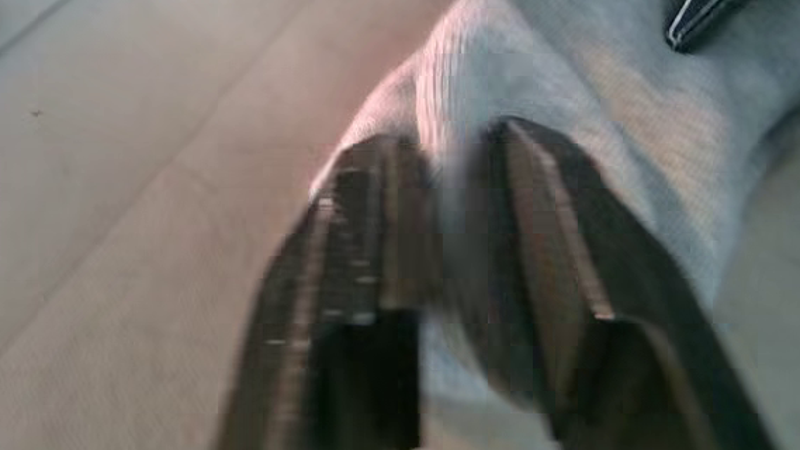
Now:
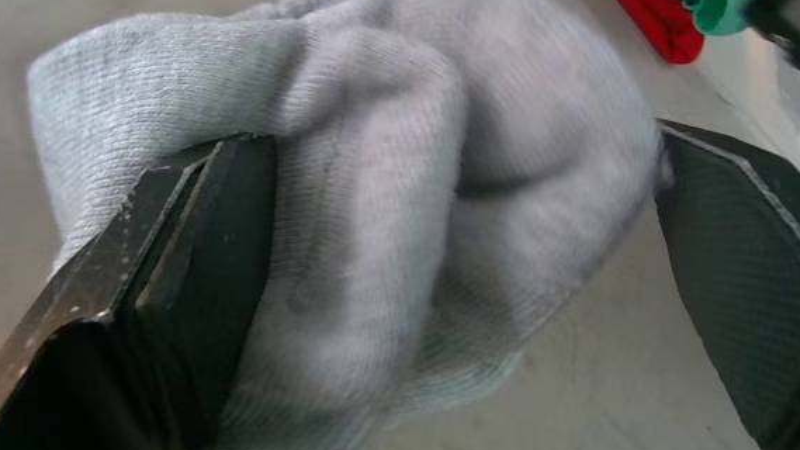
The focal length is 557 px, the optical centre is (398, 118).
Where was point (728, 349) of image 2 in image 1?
on the gripper
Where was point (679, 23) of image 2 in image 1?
out of view
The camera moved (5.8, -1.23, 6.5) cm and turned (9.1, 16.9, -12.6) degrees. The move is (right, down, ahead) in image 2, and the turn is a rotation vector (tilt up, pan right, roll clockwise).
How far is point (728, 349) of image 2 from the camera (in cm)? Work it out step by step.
Match in image 1: it moves with the camera, so can't triangulate
Depth ≈ 7.4 cm
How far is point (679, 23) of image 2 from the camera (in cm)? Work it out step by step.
Match in image 1: out of view, so can't triangulate
Depth ≈ 31.5 cm
